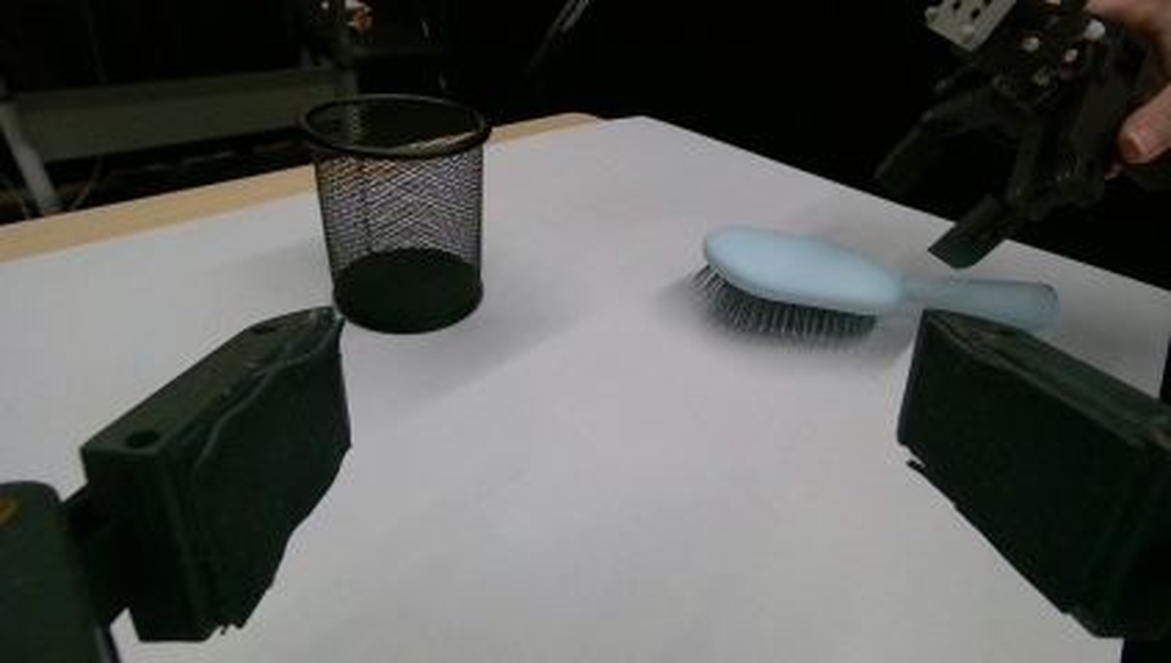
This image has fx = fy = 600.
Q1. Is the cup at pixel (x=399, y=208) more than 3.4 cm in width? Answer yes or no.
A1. yes

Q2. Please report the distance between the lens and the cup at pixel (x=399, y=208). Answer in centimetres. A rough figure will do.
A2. 27 cm

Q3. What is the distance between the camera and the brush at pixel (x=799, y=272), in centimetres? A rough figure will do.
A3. 34 cm

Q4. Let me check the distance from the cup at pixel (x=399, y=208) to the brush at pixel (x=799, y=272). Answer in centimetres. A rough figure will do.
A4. 22 cm

